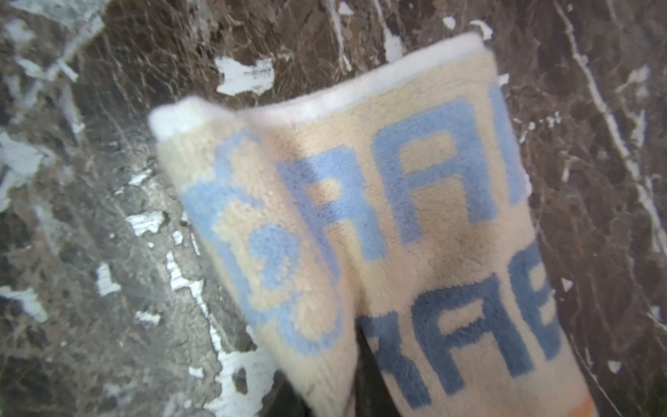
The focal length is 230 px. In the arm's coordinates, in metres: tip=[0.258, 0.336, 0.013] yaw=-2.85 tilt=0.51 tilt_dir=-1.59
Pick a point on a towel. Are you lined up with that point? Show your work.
Towel: pixel (353, 193)
Where the gripper would land: (326, 333)
Gap right in the image ≈ 0.007 m
Gap up in the image ≈ 0.055 m
Image right, in the arm's axes = (cos(yaw), sin(yaw)) = (cos(-2.85), sin(-2.85)) = (-0.958, -0.287)
Image up, in the arm's axes = (-sin(yaw), cos(yaw)) = (0.287, -0.958)
Move = gap right × image right + gap up × image up = 0.007 × (-0.958, -0.287) + 0.055 × (0.287, -0.958) = (0.009, -0.055) m
Target = tip + move = (0.258, 0.336) + (0.009, -0.055) = (0.267, 0.281) m
Distance to move = √(0.009² + (-0.055)²) = 0.056 m
Lined up (within 0.02 m)? 0.056 ≥ 0.02, so no
